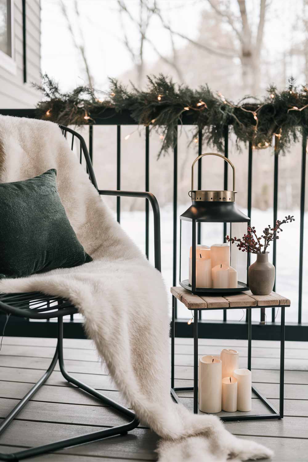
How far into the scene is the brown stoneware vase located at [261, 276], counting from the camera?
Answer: About 2.11 metres
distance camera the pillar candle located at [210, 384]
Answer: About 2.11 metres
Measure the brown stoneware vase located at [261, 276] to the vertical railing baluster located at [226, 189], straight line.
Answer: About 0.71 metres
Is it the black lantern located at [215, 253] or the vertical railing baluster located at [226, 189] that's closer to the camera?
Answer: The black lantern
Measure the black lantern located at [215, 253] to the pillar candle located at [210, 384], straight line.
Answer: About 0.45 metres
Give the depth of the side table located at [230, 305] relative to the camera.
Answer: About 2.03 metres
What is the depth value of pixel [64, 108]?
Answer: About 2.76 metres
